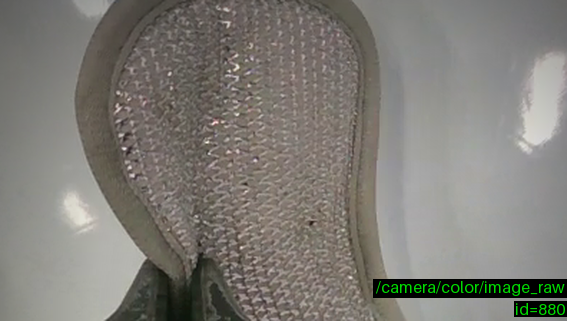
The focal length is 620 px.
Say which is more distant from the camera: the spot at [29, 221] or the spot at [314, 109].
spot at [29, 221]
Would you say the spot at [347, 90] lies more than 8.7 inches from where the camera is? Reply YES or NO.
NO
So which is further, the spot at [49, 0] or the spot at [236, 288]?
spot at [49, 0]
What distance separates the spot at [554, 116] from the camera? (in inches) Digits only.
8
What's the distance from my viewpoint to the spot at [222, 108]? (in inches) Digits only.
5
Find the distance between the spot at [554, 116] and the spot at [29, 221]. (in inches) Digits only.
7
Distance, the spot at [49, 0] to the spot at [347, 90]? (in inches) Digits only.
5
